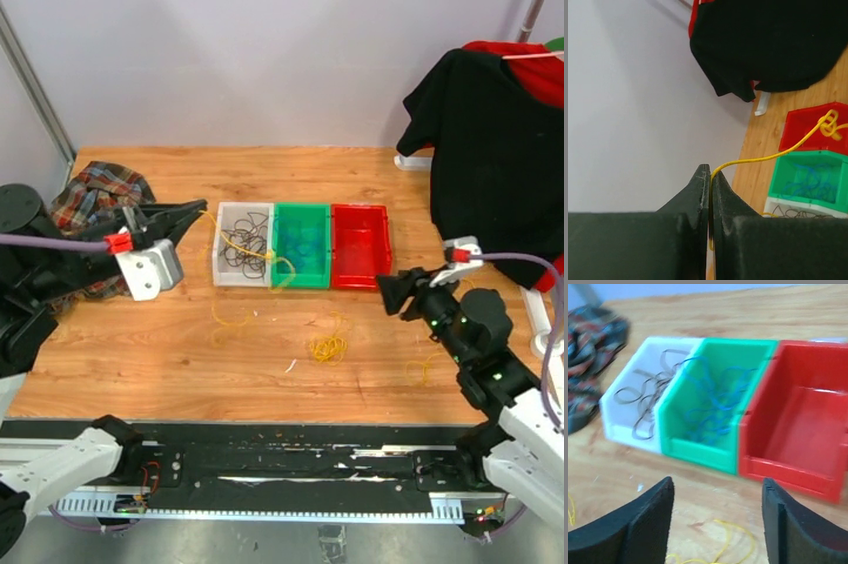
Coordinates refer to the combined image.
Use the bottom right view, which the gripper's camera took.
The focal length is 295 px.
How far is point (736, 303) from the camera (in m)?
0.611
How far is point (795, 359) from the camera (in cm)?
38.9
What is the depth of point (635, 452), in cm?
47.4
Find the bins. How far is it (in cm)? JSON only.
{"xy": [699, 450], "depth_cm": 37.6}
